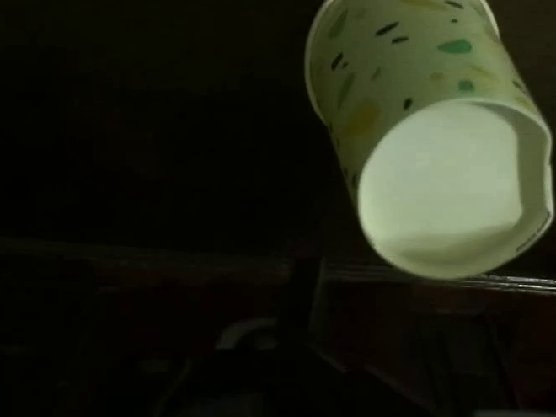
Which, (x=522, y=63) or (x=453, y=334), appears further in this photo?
(x=453, y=334)

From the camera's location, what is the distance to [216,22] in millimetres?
258

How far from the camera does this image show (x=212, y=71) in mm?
268

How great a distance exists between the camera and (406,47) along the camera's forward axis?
19.2 cm

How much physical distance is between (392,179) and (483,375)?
0.16 m

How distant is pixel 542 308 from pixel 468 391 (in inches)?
3.06

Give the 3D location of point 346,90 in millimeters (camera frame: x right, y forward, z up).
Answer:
(23, 202, 39)

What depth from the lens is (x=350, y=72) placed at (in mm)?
206

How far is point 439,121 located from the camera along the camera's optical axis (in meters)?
0.17

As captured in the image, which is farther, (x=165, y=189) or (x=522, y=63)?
(x=165, y=189)

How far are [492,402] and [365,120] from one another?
0.542 ft

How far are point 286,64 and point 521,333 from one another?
0.20 m

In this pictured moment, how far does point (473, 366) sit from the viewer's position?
29.6 cm

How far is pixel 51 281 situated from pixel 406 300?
17.2cm

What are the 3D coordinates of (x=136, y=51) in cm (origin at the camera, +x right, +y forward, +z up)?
(-5.7, 26.5, 6.4)

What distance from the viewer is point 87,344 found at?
0.941ft

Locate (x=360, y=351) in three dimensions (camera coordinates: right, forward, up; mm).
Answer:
(37, 280, -65)

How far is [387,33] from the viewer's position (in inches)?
8.06

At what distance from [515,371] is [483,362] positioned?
64 mm

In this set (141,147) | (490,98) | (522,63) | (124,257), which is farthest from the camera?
(124,257)

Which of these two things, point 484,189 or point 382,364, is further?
point 382,364

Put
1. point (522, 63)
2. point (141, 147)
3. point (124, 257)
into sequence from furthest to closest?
point (124, 257), point (141, 147), point (522, 63)

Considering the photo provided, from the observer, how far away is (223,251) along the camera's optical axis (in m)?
0.31
